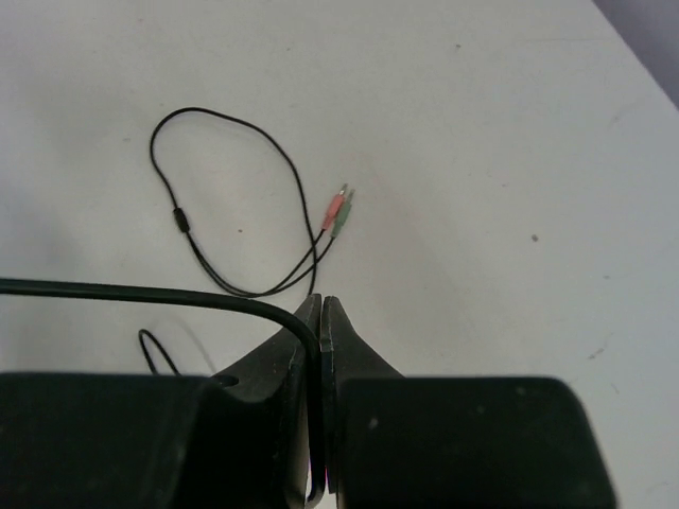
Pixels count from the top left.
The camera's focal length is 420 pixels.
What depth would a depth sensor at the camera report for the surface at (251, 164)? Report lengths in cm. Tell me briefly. I'd estimate 36 centimetres.
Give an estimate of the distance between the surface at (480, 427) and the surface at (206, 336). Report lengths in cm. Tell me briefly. Somewhere around 32 centimetres.
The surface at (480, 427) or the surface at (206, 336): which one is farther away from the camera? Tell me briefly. The surface at (206, 336), it's more distant.
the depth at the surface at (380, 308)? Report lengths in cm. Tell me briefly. The surface at (380, 308) sits about 34 centimetres away.
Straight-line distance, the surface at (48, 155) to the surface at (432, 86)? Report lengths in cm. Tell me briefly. That's roughly 35 centimetres.
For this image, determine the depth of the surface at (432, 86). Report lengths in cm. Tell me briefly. Close to 39 centimetres.
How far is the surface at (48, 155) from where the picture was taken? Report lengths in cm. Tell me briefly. Approximately 36 centimetres.
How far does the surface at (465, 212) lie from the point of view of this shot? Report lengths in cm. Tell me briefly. Depth: 37 centimetres.
